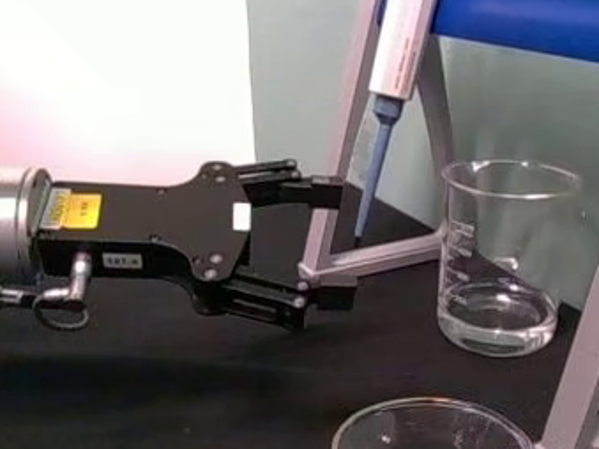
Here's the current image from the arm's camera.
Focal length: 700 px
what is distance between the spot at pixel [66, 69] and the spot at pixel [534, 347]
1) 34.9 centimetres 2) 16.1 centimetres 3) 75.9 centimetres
3
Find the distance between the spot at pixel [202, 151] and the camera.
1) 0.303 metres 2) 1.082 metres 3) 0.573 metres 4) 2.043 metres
2
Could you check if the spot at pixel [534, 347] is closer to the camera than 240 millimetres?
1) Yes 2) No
2
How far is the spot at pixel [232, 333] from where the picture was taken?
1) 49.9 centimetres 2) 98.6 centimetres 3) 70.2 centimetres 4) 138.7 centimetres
1
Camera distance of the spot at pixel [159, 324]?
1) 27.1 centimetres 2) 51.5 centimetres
2
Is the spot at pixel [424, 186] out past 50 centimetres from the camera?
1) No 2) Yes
2
